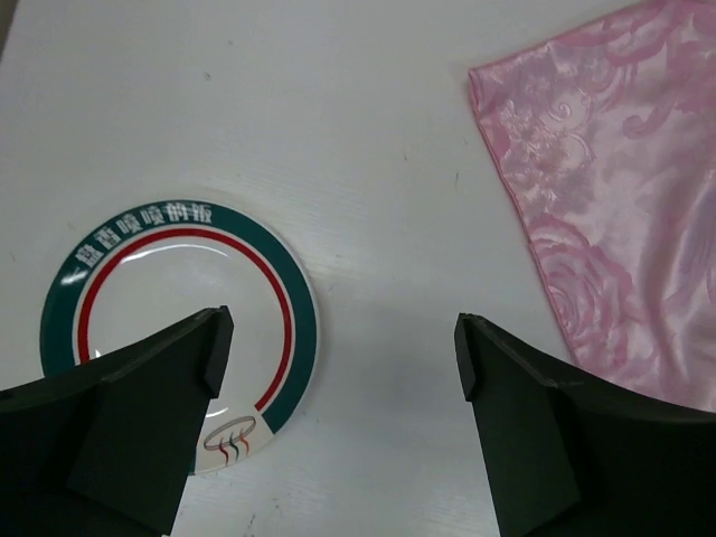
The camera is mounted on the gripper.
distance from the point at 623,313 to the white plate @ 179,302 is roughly 350 millimetres
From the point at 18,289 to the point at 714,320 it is 548 millimetres.
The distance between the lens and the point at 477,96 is 349 millimetres.
